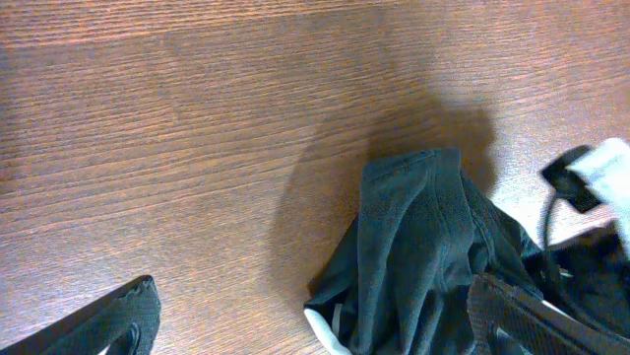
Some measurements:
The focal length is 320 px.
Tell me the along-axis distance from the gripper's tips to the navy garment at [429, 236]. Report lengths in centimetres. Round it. 11 cm.
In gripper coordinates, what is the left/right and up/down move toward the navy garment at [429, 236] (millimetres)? Right by 77 mm, down by 57 mm.
